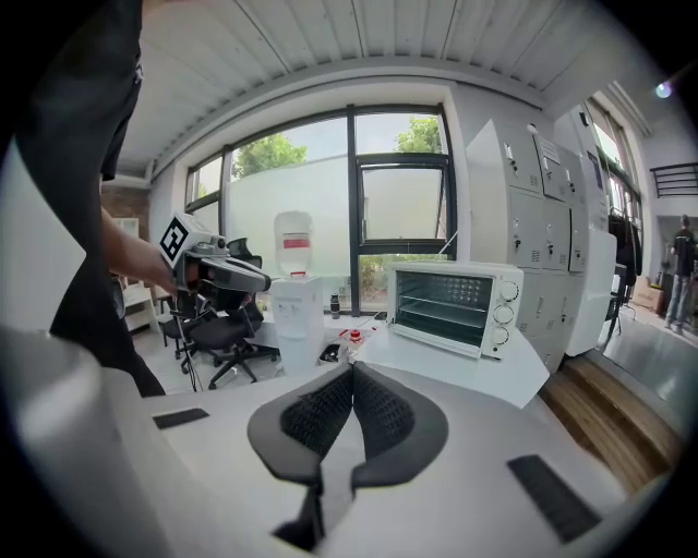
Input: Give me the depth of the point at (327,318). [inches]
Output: ~65.7 inches
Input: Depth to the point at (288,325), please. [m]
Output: ~1.165 meters
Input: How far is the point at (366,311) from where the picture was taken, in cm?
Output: ~169.7 centimeters
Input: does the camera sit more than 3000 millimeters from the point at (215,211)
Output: no
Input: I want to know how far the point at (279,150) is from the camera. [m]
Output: ~1.562 meters
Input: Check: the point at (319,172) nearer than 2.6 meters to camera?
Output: yes
